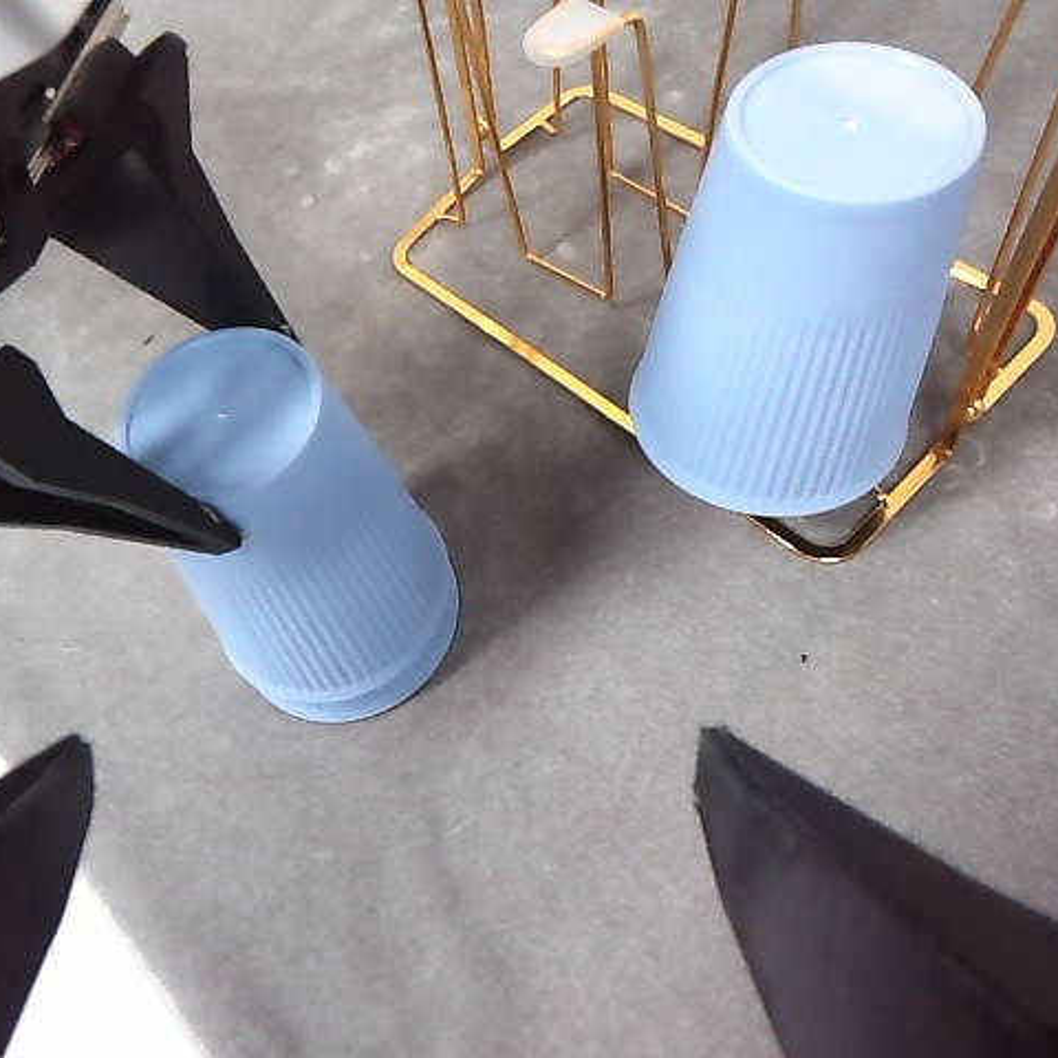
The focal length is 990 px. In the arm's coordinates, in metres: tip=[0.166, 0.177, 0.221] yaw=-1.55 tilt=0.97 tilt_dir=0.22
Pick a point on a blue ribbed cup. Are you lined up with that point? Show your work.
Blue ribbed cup: at (336, 605)
Going straight down, the gripper lands at: (581, 996)
Gap right in the picture ≈ -0.052 m
Gap up in the picture ≈ 0.092 m
Picture right, in the arm's axes = (cos(yaw), sin(yaw)) = (cos(-1.55), sin(-1.55)) = (0.021, -1.000)
Picture up, in the arm's axes = (-sin(yaw), cos(yaw)) = (1.000, 0.021)
Move = gap right * picture right + gap up * picture up = -0.052 * (0.021, -1.000) + 0.092 * (1.000, 0.021) = (0.091, 0.054) m
New position = tip + move = (0.166, 0.177) + (0.091, 0.054) = (0.257, 0.231) m
Length of the move = sqrt(0.091^2 + 0.054^2) = 0.106 m
Lined up (within 0.02 m)? 0.106 >= 0.02, so no
